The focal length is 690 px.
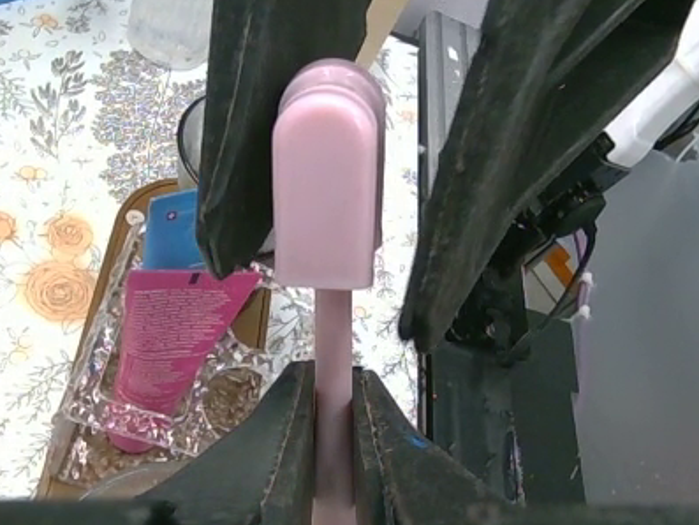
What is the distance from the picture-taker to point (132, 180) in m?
0.465

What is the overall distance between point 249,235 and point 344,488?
5.0 centimetres

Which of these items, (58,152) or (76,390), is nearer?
(76,390)

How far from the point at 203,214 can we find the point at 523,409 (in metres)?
0.435

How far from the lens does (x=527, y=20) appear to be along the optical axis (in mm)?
83

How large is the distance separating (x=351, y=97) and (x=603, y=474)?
0.472 metres

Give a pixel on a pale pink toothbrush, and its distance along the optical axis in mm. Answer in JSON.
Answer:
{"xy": [328, 177], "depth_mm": 96}

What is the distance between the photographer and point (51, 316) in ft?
1.280

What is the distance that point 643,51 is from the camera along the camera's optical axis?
12.6 cm

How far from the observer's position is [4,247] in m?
0.402

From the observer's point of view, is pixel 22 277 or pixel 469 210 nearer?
pixel 469 210

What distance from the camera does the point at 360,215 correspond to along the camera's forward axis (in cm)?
9.9

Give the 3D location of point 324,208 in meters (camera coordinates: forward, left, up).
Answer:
(0.098, 0.004, 0.007)

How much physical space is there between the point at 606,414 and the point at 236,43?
50.5cm

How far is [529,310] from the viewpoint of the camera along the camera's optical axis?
549 millimetres

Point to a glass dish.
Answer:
(110, 399)

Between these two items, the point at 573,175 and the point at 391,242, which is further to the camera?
the point at 391,242

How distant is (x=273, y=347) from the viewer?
0.437 metres

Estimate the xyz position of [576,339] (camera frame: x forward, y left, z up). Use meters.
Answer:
(0.558, -0.184, -0.062)
